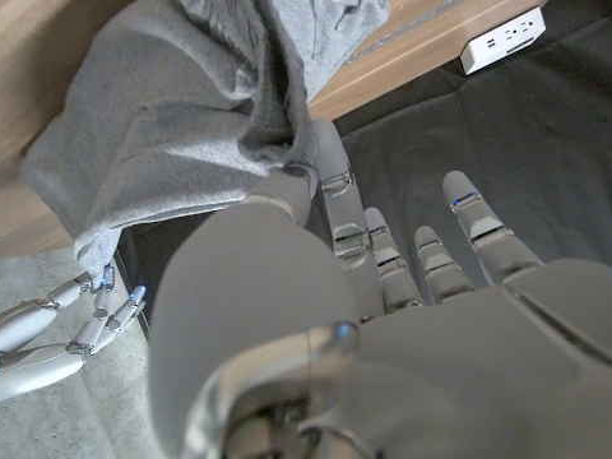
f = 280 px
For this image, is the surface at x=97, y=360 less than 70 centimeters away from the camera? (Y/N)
N
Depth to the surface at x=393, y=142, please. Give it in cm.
74.1 centimeters
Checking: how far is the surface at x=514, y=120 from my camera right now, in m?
0.661 meters
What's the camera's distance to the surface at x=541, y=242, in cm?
65.1 centimeters
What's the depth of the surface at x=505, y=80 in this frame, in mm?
664 millimeters
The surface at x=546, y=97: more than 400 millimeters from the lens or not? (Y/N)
Y
